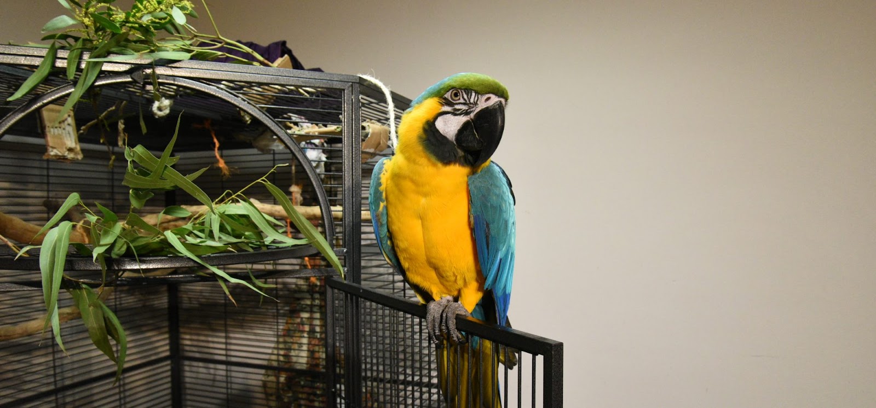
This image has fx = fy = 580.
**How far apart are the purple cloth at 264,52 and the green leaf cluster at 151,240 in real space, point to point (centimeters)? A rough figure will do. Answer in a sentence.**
The purple cloth at 264,52 and the green leaf cluster at 151,240 sit about 45 centimeters from each other.

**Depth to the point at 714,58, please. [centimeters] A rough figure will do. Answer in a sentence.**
The estimated depth of the point at 714,58 from the camera is 110 centimeters.

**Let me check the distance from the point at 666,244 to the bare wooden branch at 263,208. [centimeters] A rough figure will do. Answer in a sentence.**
The distance of the point at 666,244 from the bare wooden branch at 263,208 is about 78 centimeters.

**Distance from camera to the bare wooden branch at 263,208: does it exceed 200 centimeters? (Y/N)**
N

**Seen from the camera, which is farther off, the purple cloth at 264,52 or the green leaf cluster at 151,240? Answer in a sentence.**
Measured from the camera, the farther of the purple cloth at 264,52 and the green leaf cluster at 151,240 is the purple cloth.

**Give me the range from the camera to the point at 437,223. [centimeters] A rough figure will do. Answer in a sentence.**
The depth of the point at 437,223 is 78 centimeters.

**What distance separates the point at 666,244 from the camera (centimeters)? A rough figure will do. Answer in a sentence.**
In this image, the depth of the point at 666,244 is roughly 116 centimeters.

